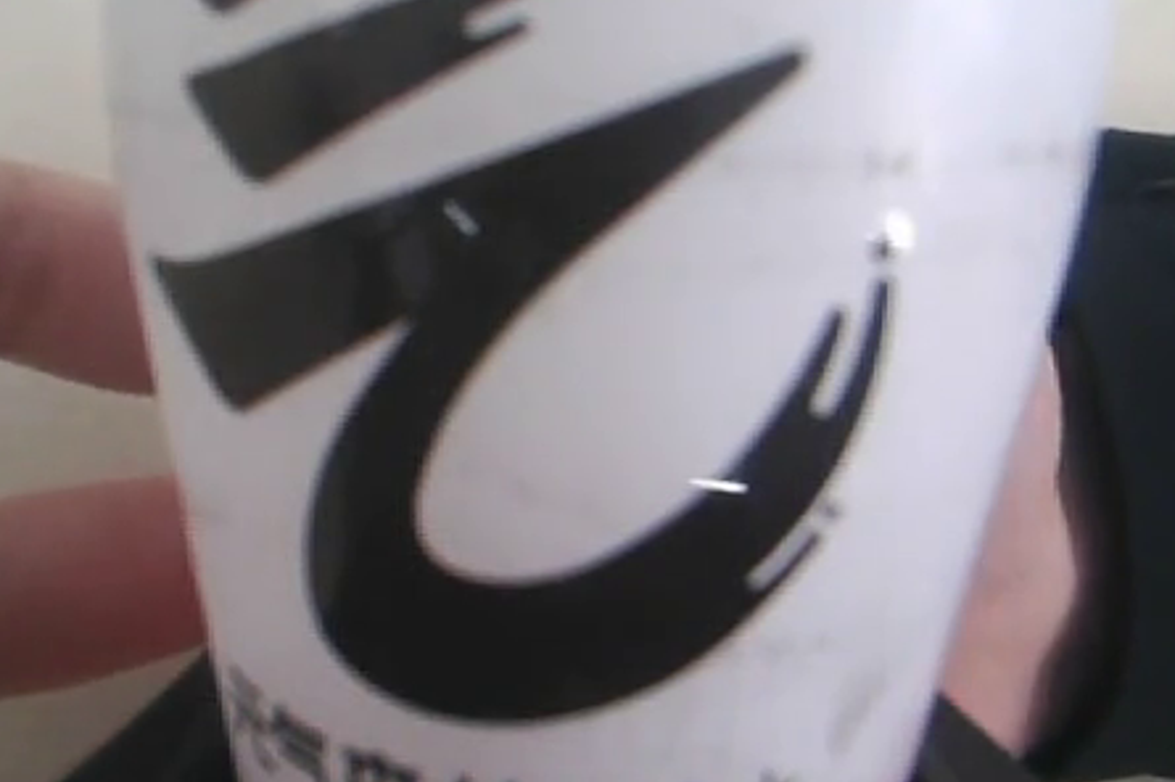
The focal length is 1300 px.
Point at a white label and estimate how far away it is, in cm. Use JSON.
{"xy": [587, 405], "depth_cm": 6.1}
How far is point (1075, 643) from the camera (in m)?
0.177
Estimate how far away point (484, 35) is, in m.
0.057
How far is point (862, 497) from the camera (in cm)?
6.6
